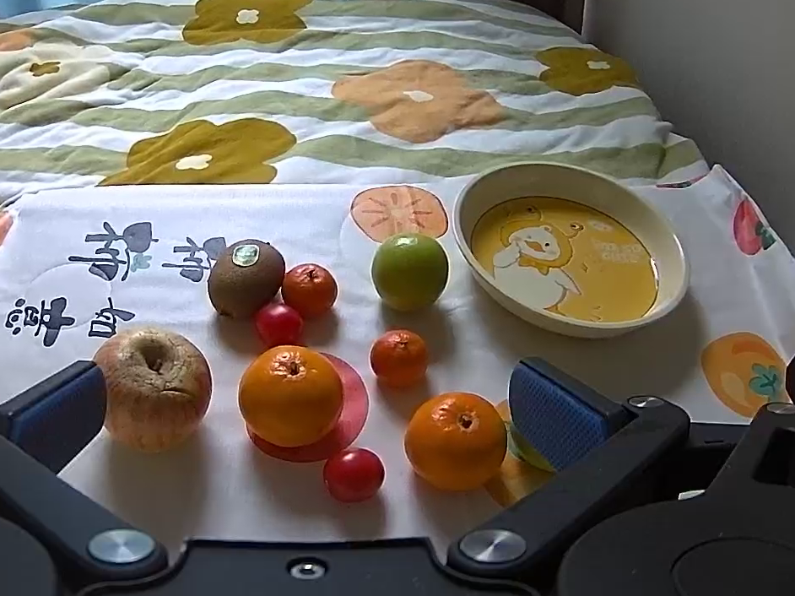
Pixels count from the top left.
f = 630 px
In the camera image, is it false that the green apple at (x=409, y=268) isn't on the kiwi's right? Yes
To line the green apple up vertically with the kiwi in the picture, must the green apple slide to the left? Yes
If a printer prints this photo starting from its bottom edge, which of the cherry tomato at (x=353, y=473) or the green apple gets printed first? The cherry tomato
